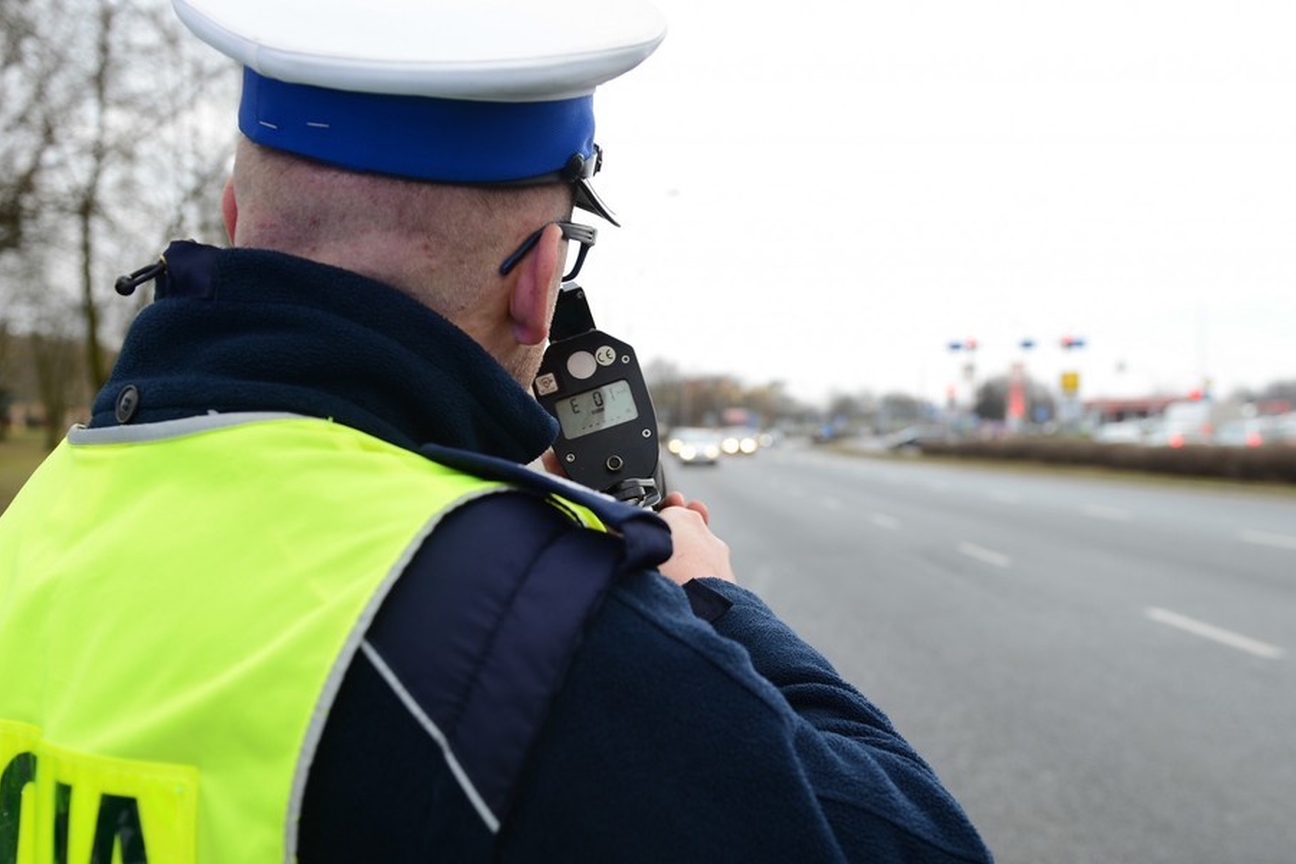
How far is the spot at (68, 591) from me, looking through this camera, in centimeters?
58.4

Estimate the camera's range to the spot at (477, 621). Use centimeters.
53.6

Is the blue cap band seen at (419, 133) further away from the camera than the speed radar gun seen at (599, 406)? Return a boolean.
False

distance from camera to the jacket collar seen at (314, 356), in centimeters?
60.9

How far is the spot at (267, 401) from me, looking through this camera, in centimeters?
59.8

